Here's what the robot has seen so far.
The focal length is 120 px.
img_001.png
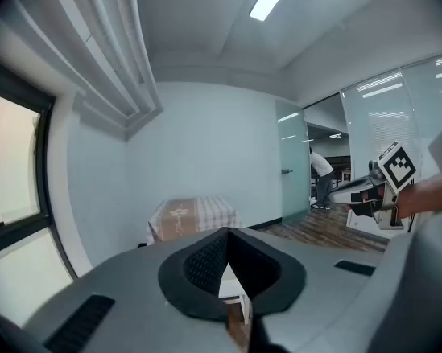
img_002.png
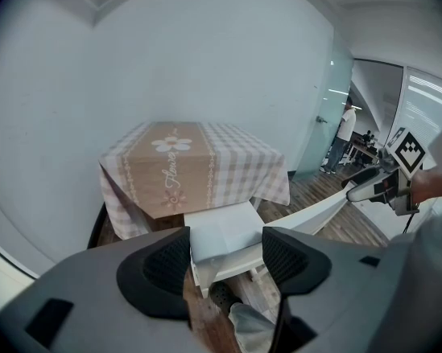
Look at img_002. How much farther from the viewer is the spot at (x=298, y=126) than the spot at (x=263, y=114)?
Roughly 0.23 m.

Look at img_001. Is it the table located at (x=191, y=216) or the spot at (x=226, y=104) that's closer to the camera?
The table located at (x=191, y=216).

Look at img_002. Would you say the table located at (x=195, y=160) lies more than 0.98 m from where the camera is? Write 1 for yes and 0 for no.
0

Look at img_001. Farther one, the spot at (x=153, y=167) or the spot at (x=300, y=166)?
The spot at (x=300, y=166) lies farther out.

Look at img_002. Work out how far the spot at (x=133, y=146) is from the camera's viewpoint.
Looks like 0.43 m.

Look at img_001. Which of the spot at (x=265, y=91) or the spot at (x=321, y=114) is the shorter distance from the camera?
The spot at (x=265, y=91) is the nearer one.

